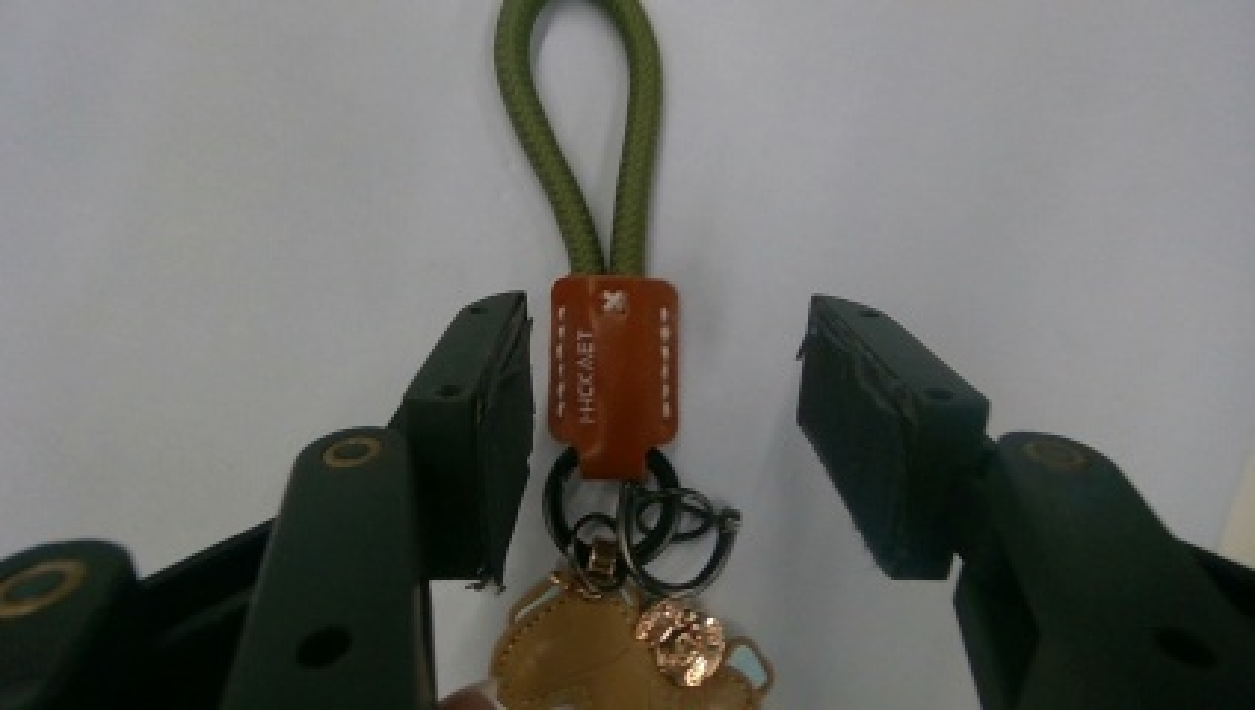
1. The brown tag @ (617,312): how wide?
Approx. 0.024 m
2. Estimate the physical length of the brown tag @ (617,312) from the picture.
Approx. 0.039 m
3. I want to know how far the brown tag @ (617,312) is from the tan leather charm @ (572,658).
Approx. 0.070 m
